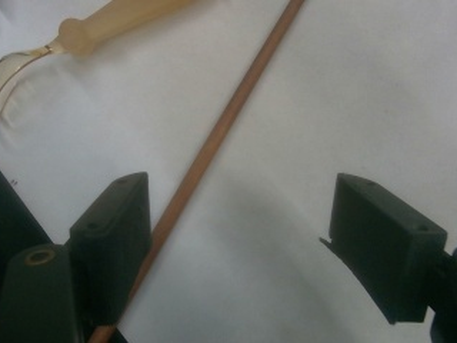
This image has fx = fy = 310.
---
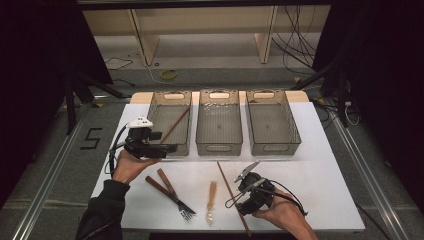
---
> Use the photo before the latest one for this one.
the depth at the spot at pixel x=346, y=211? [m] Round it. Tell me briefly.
Maybe 0.09 m.
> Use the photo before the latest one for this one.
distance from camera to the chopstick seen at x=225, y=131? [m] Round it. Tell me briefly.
Somewhere near 0.14 m.
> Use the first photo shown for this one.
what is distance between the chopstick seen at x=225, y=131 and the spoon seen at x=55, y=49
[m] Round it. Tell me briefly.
Estimated: 0.08 m.
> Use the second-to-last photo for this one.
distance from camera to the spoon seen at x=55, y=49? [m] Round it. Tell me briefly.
About 0.13 m.
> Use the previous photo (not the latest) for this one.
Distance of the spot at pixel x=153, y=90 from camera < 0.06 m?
Nope.
